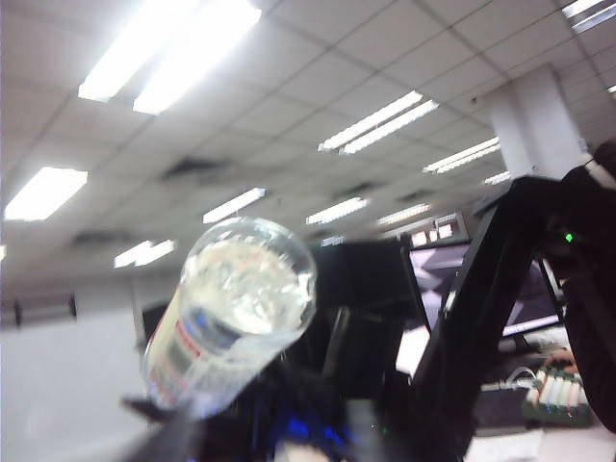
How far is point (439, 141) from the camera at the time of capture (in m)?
4.616

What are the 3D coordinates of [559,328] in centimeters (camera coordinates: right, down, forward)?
(101.6, 40.3, 183.3)

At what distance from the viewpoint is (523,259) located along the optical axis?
0.395 m

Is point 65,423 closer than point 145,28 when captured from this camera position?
Yes

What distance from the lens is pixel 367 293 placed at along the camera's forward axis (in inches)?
59.15

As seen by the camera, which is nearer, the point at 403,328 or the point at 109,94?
the point at 403,328

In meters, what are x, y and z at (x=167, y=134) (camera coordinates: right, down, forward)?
(-1.085, -0.717, 3.209)

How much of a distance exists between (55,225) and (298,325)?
4719 millimetres

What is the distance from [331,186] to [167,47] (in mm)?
2945

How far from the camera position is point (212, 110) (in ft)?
9.999

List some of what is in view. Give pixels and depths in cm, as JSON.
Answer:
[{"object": "plastic bottle", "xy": [232, 308], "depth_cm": 19.1}]

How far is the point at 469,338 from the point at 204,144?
335.4cm

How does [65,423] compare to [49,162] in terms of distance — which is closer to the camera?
[65,423]

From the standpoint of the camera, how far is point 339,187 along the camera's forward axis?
5.170 m

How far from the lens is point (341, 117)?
3.587 metres

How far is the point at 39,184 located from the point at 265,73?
200.8 cm

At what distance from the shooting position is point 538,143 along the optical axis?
364.6cm

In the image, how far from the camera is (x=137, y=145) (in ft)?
10.663
